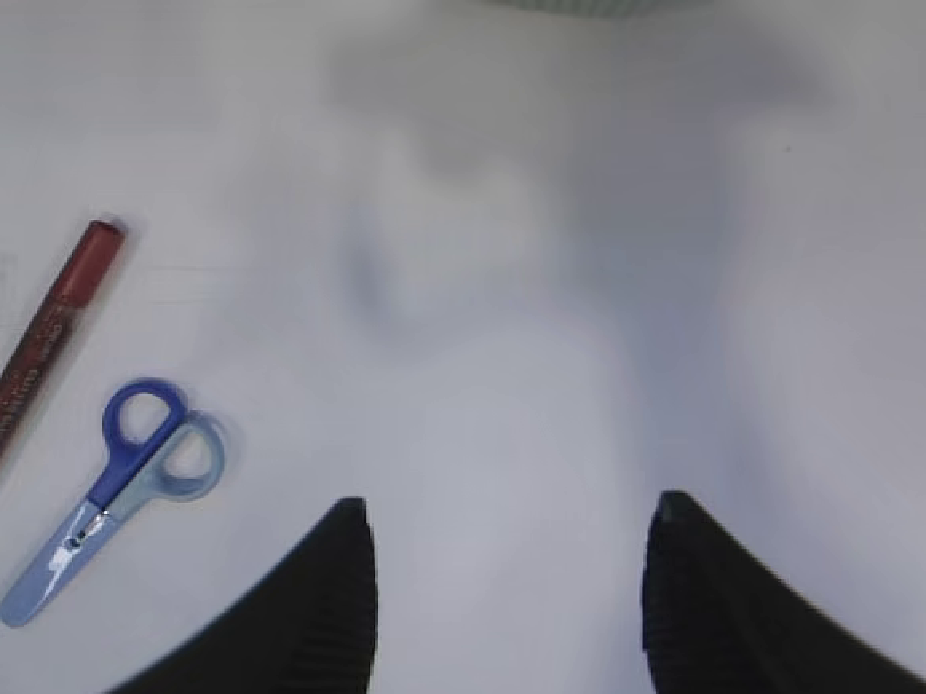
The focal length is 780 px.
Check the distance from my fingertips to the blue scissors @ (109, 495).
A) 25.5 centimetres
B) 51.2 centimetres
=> A
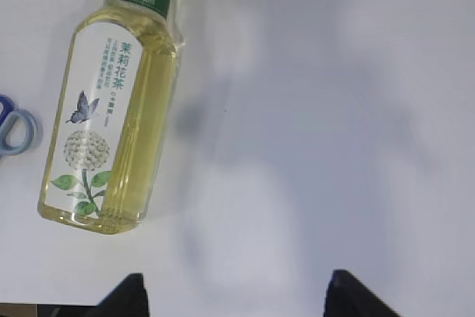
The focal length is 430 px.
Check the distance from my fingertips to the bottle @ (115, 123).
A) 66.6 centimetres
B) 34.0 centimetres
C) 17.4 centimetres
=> C
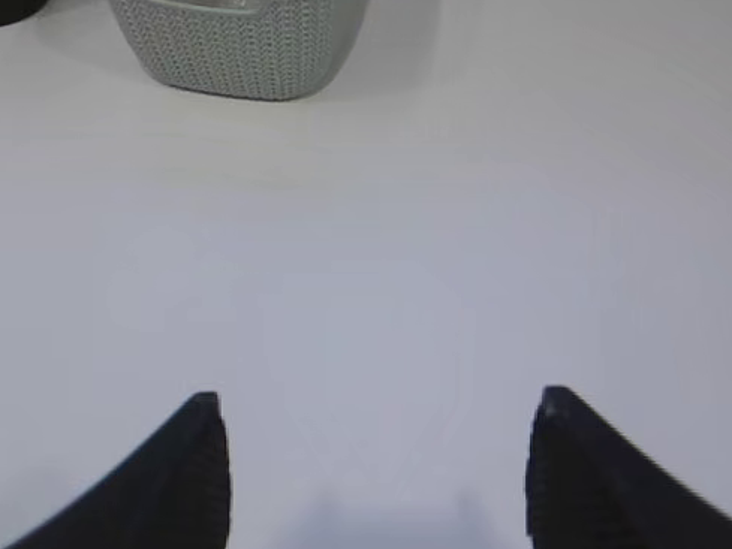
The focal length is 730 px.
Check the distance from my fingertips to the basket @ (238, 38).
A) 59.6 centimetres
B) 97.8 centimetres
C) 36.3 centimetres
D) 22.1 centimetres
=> C
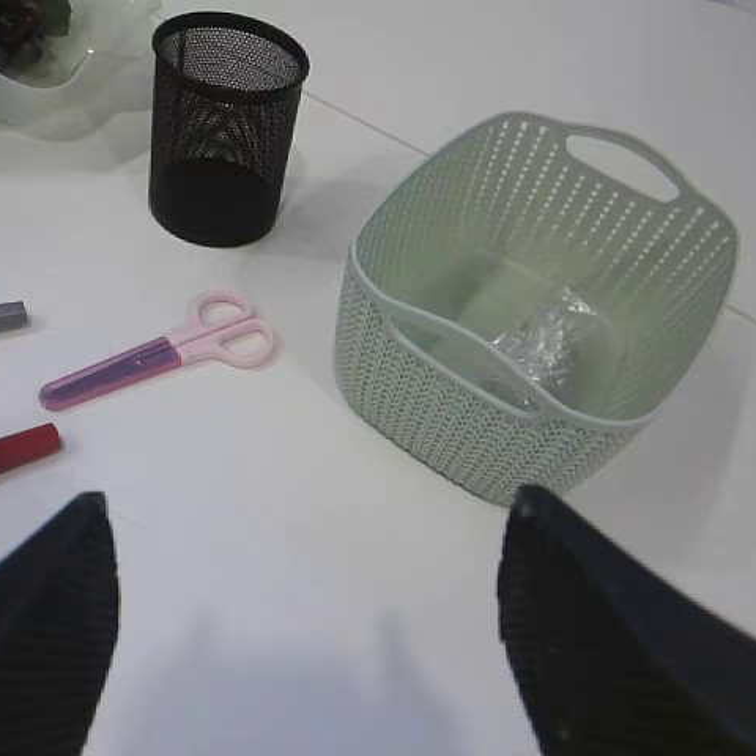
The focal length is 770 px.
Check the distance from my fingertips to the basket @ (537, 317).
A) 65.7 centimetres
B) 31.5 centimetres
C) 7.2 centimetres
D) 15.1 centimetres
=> B
